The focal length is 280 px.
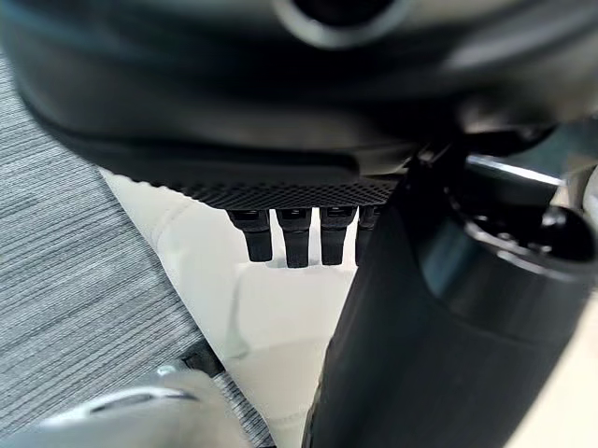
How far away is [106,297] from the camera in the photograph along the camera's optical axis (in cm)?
66.7

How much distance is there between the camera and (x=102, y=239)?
2.263ft

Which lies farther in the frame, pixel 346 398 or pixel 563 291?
pixel 346 398

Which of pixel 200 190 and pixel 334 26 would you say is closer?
pixel 334 26

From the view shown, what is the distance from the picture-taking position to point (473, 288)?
0.055 meters

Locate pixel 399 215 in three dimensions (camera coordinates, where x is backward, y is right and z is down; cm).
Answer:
(-6.7, 2.1, -0.5)

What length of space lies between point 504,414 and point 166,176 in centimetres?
9.6

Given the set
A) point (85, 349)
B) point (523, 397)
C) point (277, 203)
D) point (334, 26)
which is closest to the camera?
point (334, 26)

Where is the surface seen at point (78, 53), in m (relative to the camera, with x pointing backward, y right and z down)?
(-0.045, -0.038, -0.029)

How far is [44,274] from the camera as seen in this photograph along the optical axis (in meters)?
0.650

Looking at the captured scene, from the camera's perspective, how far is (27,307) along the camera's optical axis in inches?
24.77

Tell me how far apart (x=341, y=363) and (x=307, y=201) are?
5.1 centimetres

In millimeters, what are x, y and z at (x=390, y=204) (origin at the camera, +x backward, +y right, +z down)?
(-73, 20, -8)

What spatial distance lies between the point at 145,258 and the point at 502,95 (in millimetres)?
793

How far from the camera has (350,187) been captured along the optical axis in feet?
0.266

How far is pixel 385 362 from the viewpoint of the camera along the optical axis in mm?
70

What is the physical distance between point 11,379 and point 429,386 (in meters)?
0.900

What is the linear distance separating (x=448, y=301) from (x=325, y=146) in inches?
1.62

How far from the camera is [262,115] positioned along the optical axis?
0.177 feet

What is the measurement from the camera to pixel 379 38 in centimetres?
4.3

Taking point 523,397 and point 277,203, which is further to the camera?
point 277,203

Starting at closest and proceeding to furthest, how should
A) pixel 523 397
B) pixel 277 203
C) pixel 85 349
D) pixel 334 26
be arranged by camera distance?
pixel 334 26, pixel 523 397, pixel 277 203, pixel 85 349

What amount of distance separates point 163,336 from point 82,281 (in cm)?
22.5
